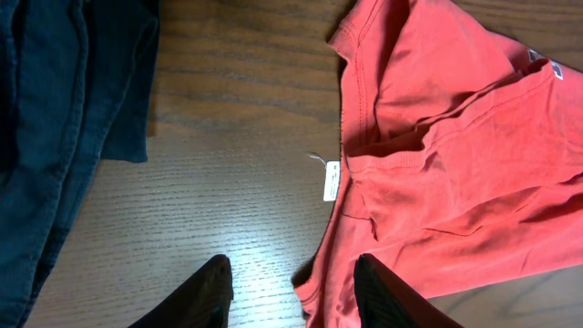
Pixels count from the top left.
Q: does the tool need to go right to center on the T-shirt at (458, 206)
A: Yes
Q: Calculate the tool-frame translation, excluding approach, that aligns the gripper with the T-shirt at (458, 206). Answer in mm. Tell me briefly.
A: It's 150 mm right and 80 mm down.
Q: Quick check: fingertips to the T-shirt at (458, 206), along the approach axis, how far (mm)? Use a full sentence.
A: In the pointing direction, the distance still to close between the jaws and the T-shirt at (458, 206) is 153 mm.
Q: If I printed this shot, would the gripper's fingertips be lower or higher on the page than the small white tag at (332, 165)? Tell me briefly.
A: In the shot, the gripper's fingertips appear lower than the small white tag at (332, 165).
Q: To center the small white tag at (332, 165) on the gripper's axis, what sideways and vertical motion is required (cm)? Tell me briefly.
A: It's 3.1 cm right and 3.1 cm down.
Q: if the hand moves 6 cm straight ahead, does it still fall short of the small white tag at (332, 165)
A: Yes
